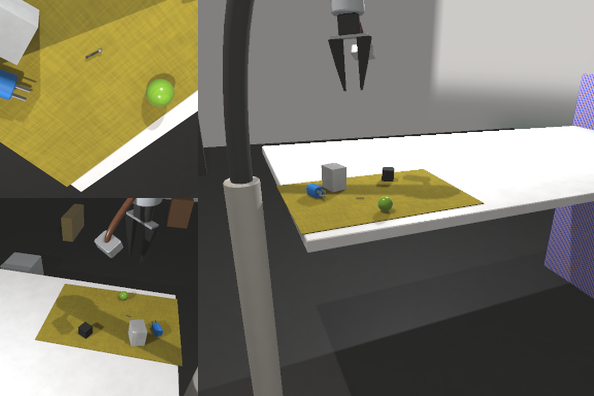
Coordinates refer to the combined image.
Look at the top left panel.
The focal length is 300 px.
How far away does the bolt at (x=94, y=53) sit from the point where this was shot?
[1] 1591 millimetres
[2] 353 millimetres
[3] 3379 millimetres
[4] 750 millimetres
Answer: 2
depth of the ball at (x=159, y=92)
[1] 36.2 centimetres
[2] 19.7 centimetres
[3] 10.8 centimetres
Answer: 1
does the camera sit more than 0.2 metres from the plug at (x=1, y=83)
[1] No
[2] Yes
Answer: 2
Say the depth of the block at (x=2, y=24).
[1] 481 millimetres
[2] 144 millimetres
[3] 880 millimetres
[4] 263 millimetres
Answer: 4
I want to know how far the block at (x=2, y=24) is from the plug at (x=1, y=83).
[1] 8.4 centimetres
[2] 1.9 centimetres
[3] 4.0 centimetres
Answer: 1
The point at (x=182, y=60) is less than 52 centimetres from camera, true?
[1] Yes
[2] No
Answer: 1
